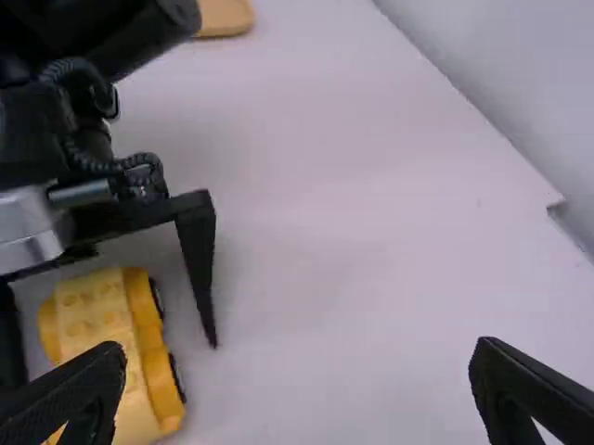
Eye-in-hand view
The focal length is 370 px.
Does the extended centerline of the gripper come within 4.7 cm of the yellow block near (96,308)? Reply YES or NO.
NO
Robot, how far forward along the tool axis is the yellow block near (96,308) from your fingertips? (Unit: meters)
Approximately 0.074 m
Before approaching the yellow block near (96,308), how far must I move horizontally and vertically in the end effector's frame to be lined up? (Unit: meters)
Left by 0.102 m, then down by 0.043 m
